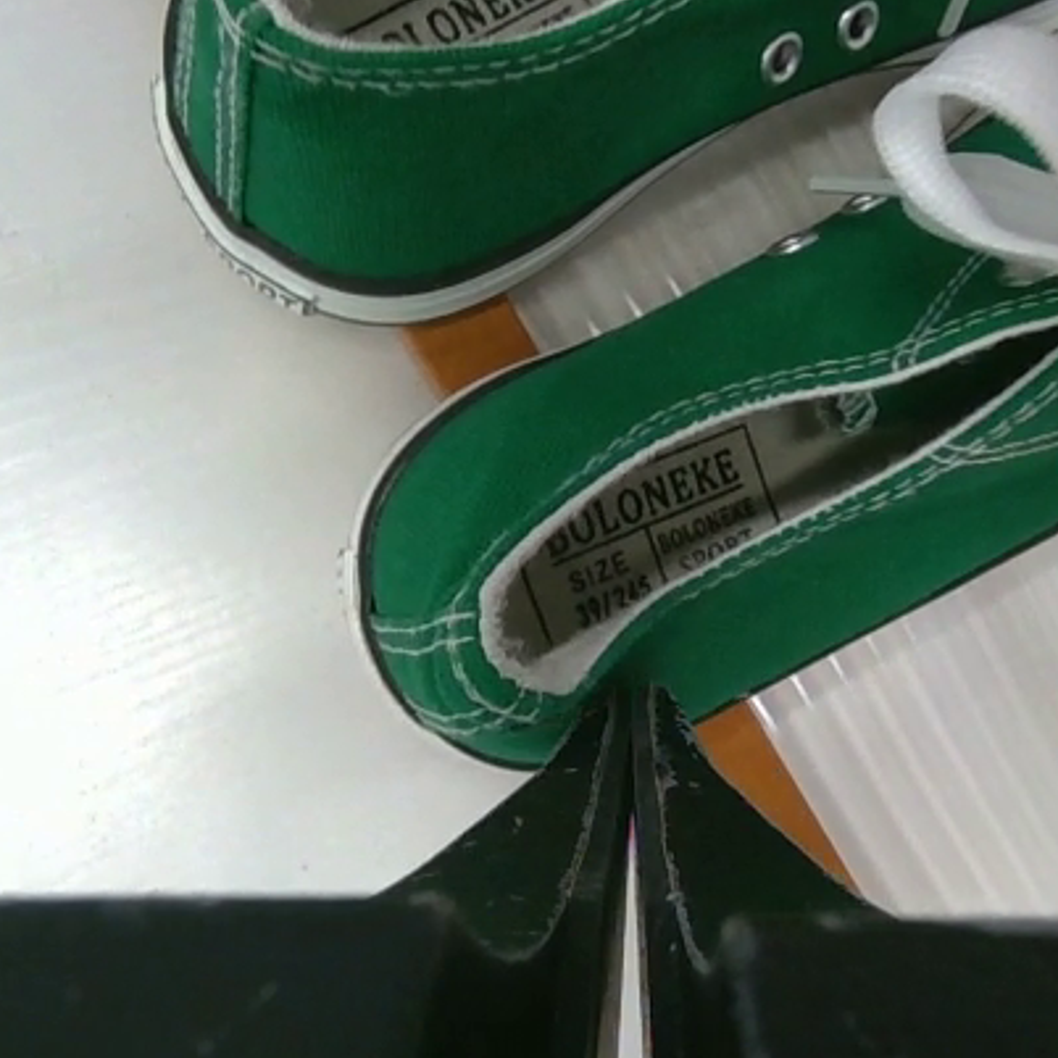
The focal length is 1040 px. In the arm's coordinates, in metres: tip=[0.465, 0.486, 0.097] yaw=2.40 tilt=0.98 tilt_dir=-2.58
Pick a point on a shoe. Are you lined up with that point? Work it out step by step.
Shoe: at (406, 111)
Where the gripper would land, going straight down: (513, 683)
Offset right in the picture ~ -0.037 m
Offset up in the picture ~ 0.072 m
Picture right, in the arm's axes = (cos(yaw), sin(yaw)) = (cos(2.40), sin(2.40)) = (-0.737, 0.675)
Picture up, in the arm's axes = (-sin(yaw), cos(yaw)) = (-0.675, -0.737)
Move = offset right * picture right + offset up * picture up = -0.037 * (-0.737, 0.675) + 0.072 * (-0.675, -0.737) = (-0.021, -0.078) m
Target = tip + move = (0.465, 0.486) + (-0.021, -0.078) = (0.444, 0.408) m
Length of the move = sqrt((-0.021)**2 + (-0.078)**2) = 0.081 m
Lined up (within 0.02 m)? 0.081 >= 0.02, so no
